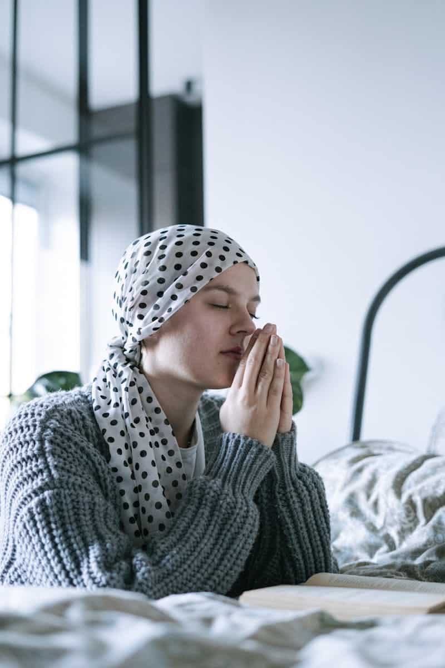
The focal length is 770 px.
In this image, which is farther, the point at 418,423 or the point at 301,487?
the point at 418,423

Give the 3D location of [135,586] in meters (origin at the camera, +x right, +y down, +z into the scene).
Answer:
(-0.11, 0.32, 0.99)

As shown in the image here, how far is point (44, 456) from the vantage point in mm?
1090

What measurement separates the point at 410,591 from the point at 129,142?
8.47 ft

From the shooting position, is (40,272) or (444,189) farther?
(40,272)

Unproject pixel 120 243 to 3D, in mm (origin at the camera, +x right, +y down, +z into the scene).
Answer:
(-425, -377, 3209)

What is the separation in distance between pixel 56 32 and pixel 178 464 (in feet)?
8.38

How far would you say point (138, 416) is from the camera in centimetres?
126

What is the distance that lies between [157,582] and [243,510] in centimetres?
17

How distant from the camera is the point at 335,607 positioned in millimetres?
872

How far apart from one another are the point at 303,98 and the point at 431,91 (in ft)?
1.46

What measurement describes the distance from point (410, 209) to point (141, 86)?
4.47ft

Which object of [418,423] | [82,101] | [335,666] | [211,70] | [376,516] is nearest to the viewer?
[335,666]

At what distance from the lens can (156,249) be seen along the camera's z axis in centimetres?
134

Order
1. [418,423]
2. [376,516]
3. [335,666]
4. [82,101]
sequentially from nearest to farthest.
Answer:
[335,666]
[376,516]
[418,423]
[82,101]

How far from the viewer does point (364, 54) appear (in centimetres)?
253

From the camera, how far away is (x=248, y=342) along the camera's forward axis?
131 centimetres

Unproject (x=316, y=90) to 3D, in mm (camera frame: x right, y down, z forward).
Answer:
(317, -824, 2607)

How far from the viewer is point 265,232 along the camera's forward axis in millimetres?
2660

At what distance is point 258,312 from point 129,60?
1.33 metres

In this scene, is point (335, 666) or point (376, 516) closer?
point (335, 666)

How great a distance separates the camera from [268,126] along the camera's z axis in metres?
2.70

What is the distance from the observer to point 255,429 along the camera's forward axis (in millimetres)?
1249
